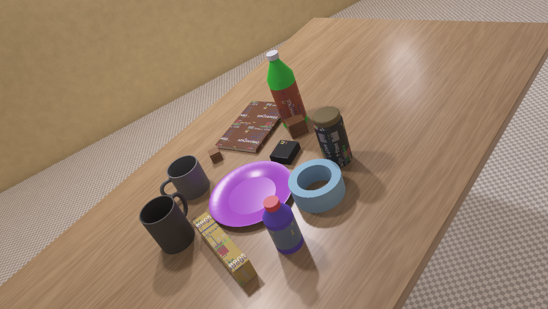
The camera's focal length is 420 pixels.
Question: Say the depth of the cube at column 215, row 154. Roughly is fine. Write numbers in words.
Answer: one hundred ten centimetres

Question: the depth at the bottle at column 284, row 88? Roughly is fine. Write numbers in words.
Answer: one hundred four centimetres

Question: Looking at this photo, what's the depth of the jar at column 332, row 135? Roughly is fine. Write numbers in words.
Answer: eighty-nine centimetres

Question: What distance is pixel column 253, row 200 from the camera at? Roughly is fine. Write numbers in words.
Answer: ninety-six centimetres

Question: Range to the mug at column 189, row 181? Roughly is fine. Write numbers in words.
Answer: one hundred centimetres

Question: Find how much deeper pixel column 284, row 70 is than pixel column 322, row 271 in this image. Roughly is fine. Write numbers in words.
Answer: twenty-seven centimetres

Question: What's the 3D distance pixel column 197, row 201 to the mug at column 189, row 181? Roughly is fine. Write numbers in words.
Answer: six centimetres

